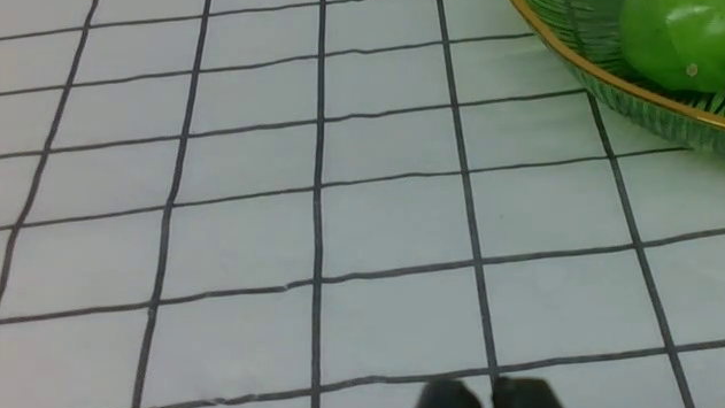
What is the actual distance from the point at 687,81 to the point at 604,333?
0.321ft

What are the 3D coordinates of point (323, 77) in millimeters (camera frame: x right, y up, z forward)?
(-14, 46, 383)

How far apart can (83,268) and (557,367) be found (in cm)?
14.7

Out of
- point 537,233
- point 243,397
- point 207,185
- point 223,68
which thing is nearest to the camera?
point 243,397

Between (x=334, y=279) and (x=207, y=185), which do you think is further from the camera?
(x=207, y=185)

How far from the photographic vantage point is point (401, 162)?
0.341m

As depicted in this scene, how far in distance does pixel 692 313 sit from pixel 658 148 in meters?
0.070

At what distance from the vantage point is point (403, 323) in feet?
0.949

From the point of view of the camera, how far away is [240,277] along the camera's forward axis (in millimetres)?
311

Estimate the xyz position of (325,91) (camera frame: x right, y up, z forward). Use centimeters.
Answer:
(-1.3, 4.1, 37.6)

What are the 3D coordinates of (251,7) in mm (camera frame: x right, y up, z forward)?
(-45, 80, 427)

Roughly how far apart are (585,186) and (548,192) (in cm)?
1.2

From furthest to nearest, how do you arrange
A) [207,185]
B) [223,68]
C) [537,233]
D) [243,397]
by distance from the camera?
1. [223,68]
2. [207,185]
3. [537,233]
4. [243,397]

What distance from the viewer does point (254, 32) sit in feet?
1.350

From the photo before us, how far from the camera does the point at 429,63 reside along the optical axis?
1.248ft

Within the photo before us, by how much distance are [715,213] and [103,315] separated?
18.2 centimetres

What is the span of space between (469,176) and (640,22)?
0.074 meters

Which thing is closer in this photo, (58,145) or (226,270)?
(226,270)

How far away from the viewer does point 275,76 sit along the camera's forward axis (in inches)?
15.28

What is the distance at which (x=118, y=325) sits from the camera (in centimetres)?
30.4

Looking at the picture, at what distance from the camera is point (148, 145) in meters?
0.365

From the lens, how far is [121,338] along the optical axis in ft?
0.985

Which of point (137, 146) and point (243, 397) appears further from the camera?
point (137, 146)
